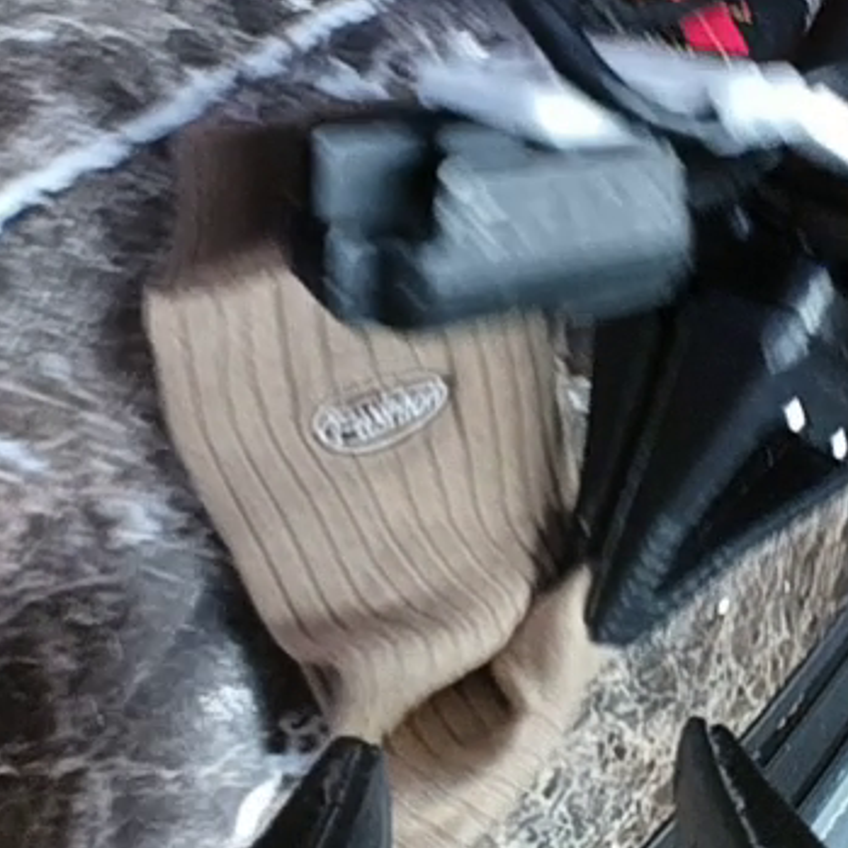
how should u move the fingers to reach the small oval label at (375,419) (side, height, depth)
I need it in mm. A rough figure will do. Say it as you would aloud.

Left by twenty-nine millimetres, up by nine millimetres, forward by seventy millimetres.

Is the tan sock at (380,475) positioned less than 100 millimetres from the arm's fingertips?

Yes.

